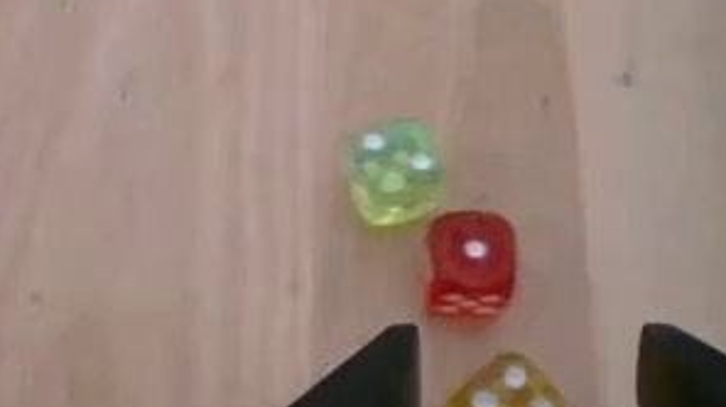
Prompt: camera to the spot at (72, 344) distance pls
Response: 0.128 meters

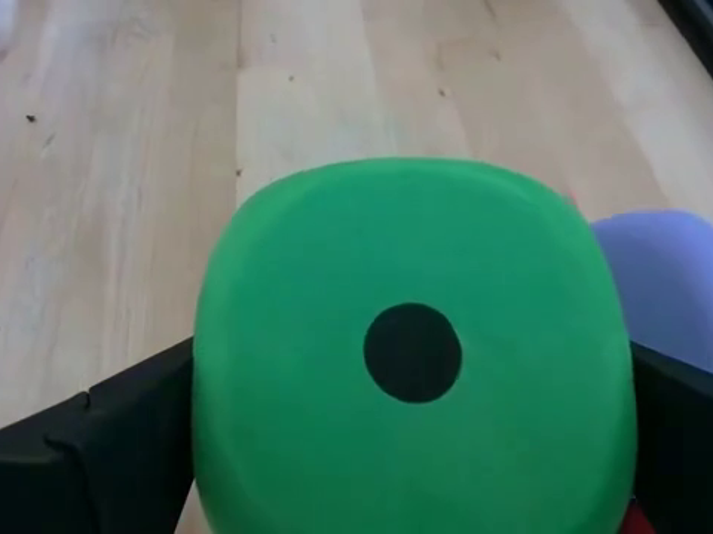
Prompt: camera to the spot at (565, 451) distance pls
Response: 0.075 meters

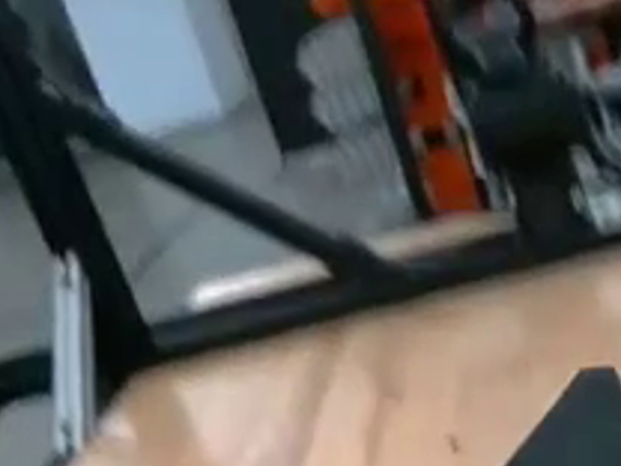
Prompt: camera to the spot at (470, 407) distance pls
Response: 0.580 meters

